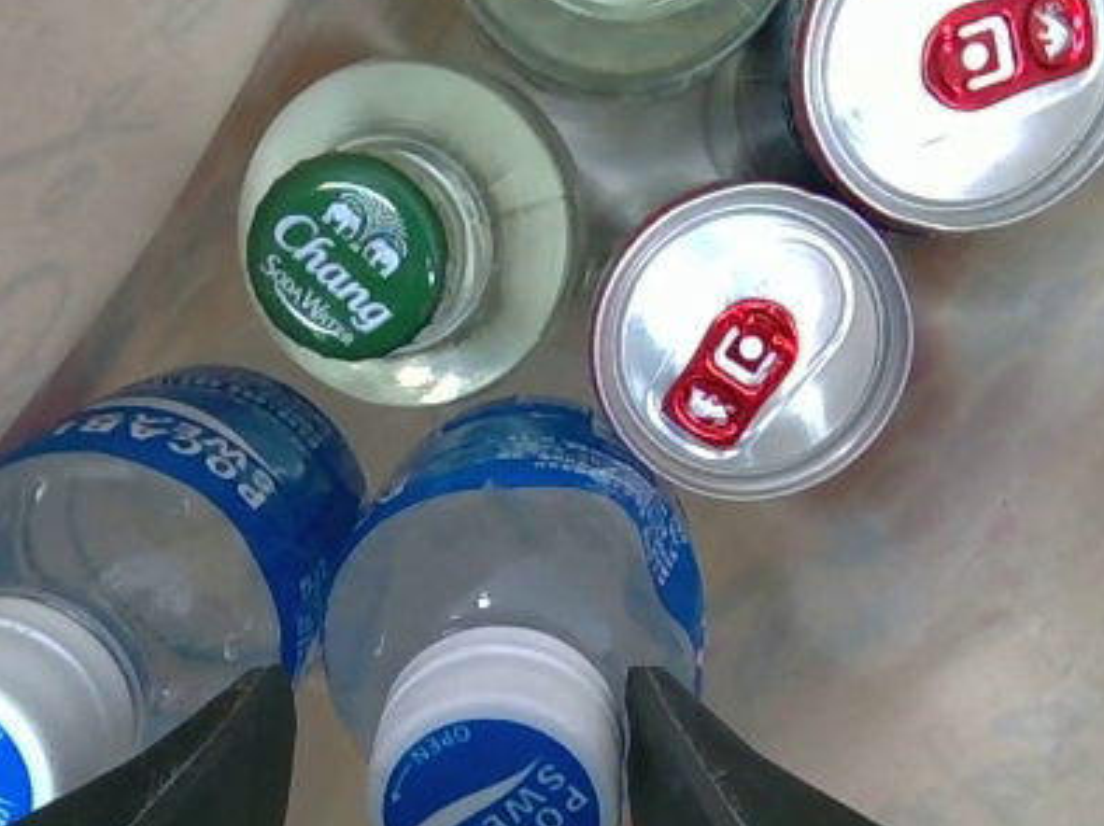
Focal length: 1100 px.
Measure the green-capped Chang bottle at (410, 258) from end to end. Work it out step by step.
Physical span ≈ 5.8 cm
Edge pixels: (410, 63), (410, 404)
Span in the image = 404 − 63 = 341 px
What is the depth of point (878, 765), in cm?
16.8
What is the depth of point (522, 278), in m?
0.19
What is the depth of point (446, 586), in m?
0.15
